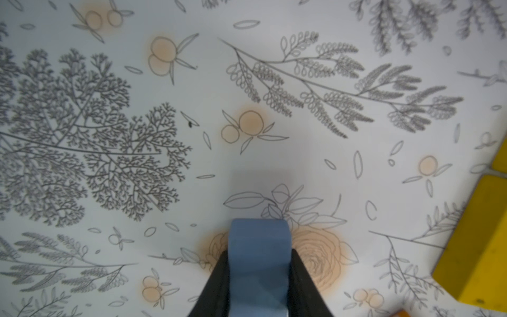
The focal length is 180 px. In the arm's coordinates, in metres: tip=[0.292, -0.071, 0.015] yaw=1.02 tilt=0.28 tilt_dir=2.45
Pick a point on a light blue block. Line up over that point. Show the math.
Light blue block: pixel (259, 260)
Spot straight below the gripper: (256, 258)
Offset right in the picture ≈ 0.000 m
Offset up in the picture ≈ 0.011 m
Picture right, in the arm's axes = (cos(yaw), sin(yaw)) = (cos(1.02), sin(1.02)) = (0.523, 0.852)
Picture up, in the arm's axes = (-sin(yaw), cos(yaw)) = (-0.852, 0.523)
Move = offset right · picture right + offset up · picture up = 0.000 · (0.523, 0.852) + 0.011 · (-0.852, 0.523) = (-0.009, 0.006) m
Target = tip + move = (0.292, -0.071) + (-0.009, 0.006) = (0.283, -0.065) m
Distance to move = √((-0.009)² + 0.006²) = 0.011 m
Lined up before the move (within 0.02 m)? 0.011 < 0.02, so yes
